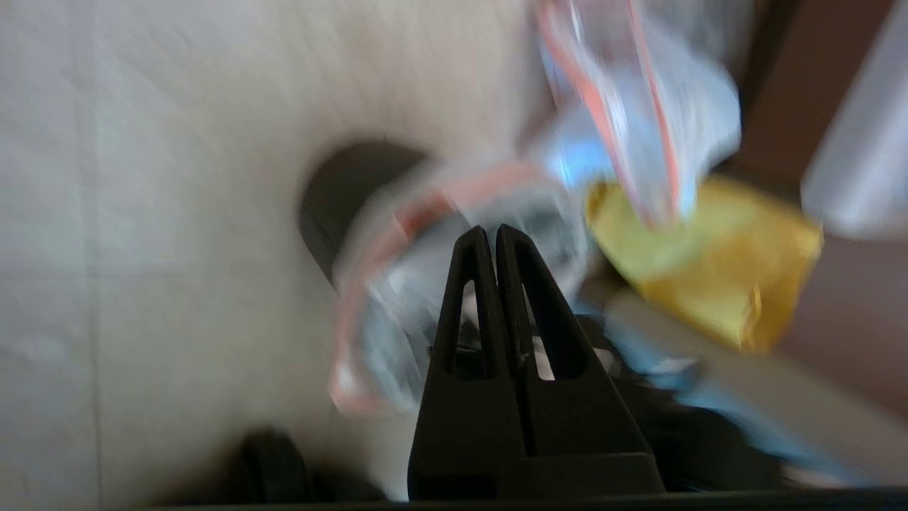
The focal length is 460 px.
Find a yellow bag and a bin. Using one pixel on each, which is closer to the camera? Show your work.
Yellow bag: at (709, 284), depth ≈ 74.5 cm
Bin: at (340, 191), depth ≈ 48.6 cm
Compare the depths: 48.6 < 74.5
Answer: bin
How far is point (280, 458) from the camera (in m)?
0.63
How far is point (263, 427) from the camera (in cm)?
68.9
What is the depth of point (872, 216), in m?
0.58
